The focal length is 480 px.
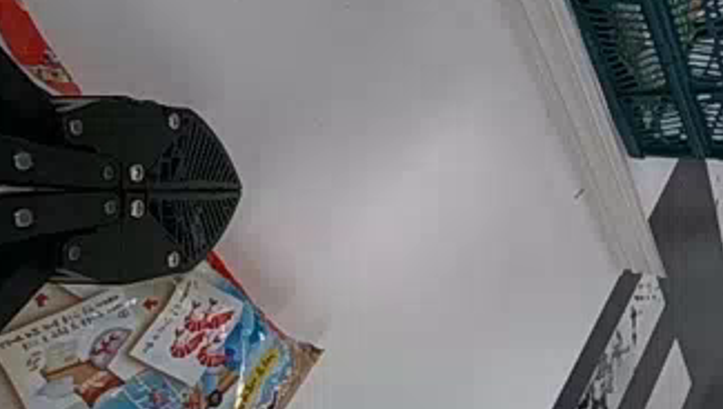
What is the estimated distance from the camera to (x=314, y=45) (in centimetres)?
25.7

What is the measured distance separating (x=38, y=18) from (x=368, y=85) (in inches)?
6.28

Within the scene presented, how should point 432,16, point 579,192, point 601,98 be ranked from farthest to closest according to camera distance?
point 579,192 > point 601,98 > point 432,16

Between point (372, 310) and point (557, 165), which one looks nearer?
point (372, 310)

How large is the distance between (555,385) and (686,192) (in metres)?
2.710

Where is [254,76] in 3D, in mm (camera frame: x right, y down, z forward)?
(-53, -64, 240)

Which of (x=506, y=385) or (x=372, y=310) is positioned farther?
(x=506, y=385)

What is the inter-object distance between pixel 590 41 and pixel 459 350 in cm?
28.2

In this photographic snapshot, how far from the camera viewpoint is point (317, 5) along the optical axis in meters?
0.256

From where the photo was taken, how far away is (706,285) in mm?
3009

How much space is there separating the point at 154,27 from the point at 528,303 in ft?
1.143

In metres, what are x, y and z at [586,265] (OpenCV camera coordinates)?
(0.221, 0.060, 0.466)

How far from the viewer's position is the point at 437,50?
311 mm

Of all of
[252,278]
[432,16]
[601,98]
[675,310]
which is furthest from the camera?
[675,310]

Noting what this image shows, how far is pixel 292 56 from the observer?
251 mm

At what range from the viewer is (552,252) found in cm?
42.5

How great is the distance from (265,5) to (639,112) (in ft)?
1.229

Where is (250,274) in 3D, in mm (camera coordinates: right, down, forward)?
(-57, 36, 252)

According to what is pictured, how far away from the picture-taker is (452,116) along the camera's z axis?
1.077 ft

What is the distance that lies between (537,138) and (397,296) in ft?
0.600

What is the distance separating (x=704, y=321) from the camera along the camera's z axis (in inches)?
120.95

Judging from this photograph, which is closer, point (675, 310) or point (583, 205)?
point (583, 205)

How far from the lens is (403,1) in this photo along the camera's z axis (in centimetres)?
28.9
